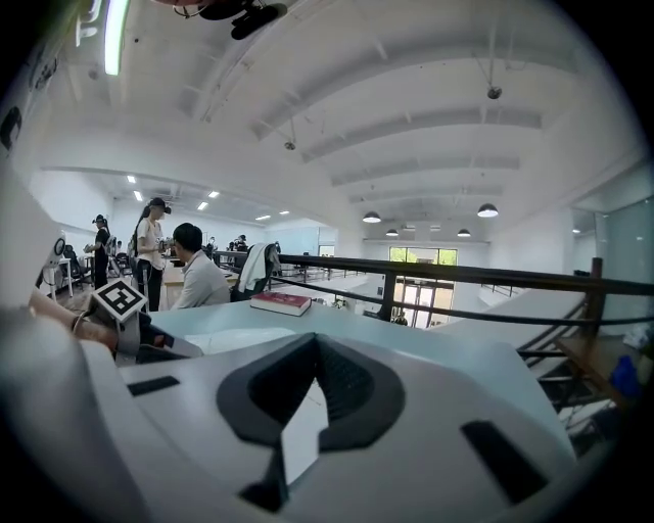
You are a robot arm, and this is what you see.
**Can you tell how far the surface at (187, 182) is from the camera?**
About 2.02 meters.

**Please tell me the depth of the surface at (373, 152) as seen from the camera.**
Approximately 3.35 meters.

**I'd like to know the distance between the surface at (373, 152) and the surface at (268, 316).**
That's roughly 4.36 meters.

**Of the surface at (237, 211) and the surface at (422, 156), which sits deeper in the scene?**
The surface at (237, 211) is more distant.

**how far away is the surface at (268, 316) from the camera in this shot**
I'd say 0.64 meters.

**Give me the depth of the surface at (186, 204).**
About 4.22 meters from the camera.

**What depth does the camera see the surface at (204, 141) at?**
That's 2.03 meters.

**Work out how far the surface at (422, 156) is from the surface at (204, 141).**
Just about 4.93 meters.

